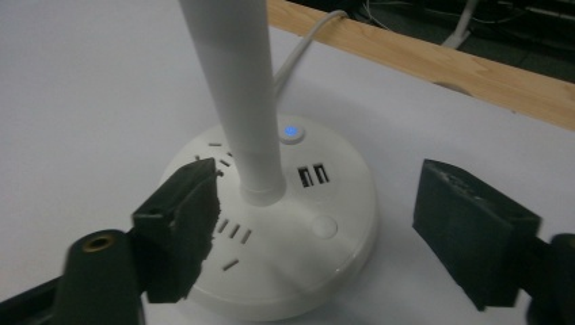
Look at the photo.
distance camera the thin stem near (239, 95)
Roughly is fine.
10 cm
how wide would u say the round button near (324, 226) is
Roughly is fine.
1 cm
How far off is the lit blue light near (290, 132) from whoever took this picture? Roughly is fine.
18 cm
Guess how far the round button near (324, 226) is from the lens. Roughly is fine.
14 cm
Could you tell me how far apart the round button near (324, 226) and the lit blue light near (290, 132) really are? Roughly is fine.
6 cm
